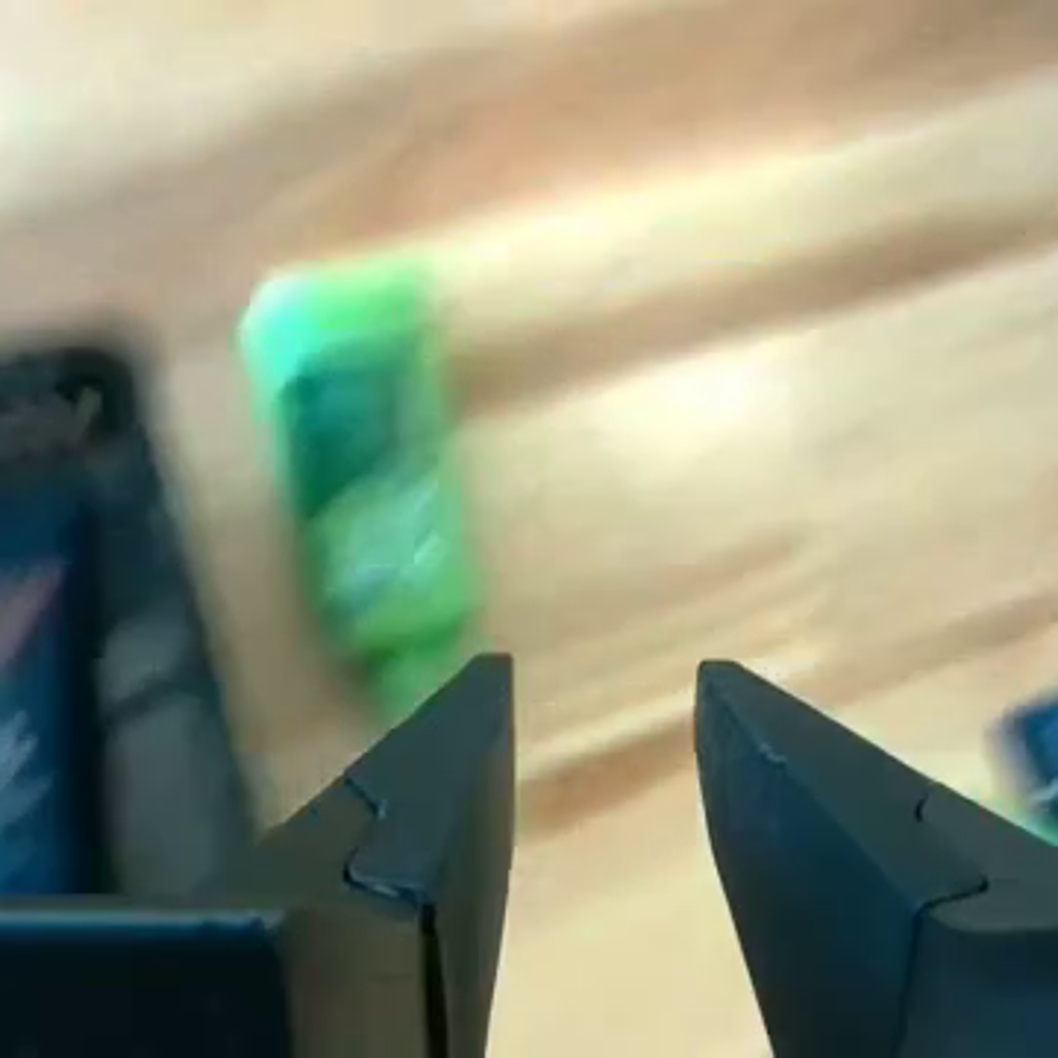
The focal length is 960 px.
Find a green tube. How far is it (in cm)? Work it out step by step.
Position in the image: (354, 468)
Edge pixels: (288, 509), (460, 469)
Span in the image = √((460 - 288)² + (509 - 469)²) = 177 px
True span ≈ 3.8 cm
Distance from the camera = focal length × true span / span in the image = 960 × 3.8 / 177 = 20.6 cm
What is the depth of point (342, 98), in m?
0.219
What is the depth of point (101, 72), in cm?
20.9
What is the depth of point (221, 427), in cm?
22.0
